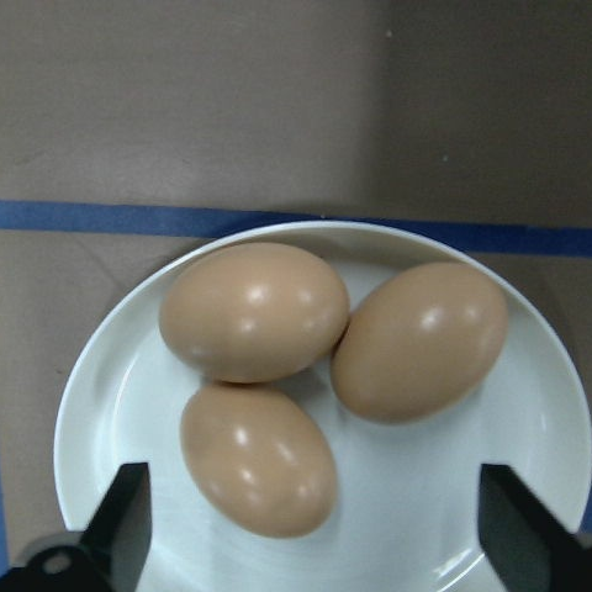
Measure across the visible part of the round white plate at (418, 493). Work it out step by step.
True span ≈ 17.2 cm
Edge pixels: (59, 406), (587, 406)
Span in the image = 587 − 59 = 528 px
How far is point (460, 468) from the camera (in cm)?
20.7
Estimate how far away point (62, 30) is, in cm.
17.3
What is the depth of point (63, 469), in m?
0.20
